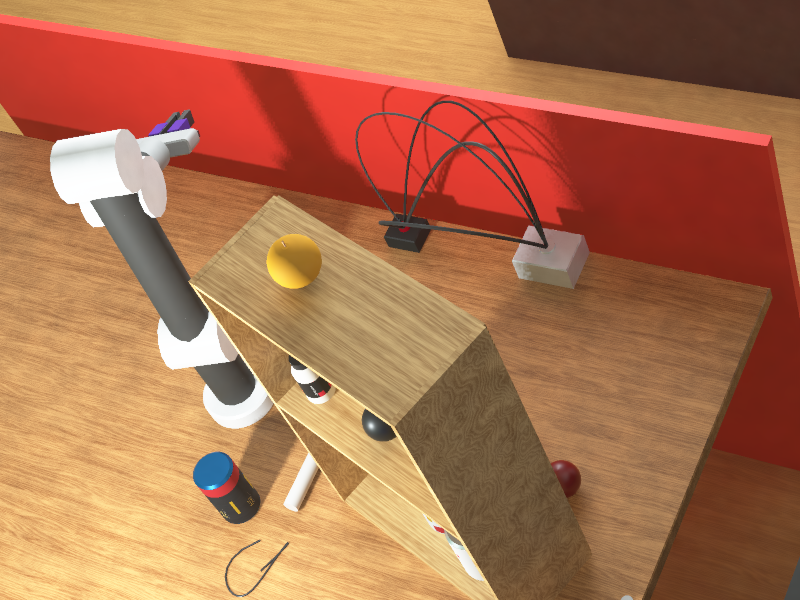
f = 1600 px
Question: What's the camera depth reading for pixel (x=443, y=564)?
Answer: 2.35 m.

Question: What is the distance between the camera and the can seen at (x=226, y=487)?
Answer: 2.42 m.

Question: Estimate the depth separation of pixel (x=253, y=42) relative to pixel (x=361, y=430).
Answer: 2.07 m.

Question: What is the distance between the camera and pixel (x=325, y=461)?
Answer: 2.38 m.

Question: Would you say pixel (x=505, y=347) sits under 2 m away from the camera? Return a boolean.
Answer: False

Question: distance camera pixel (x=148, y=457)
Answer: 2.64 m.

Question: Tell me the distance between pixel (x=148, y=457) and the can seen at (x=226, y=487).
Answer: 0.26 m.

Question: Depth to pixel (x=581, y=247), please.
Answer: 2.57 m.

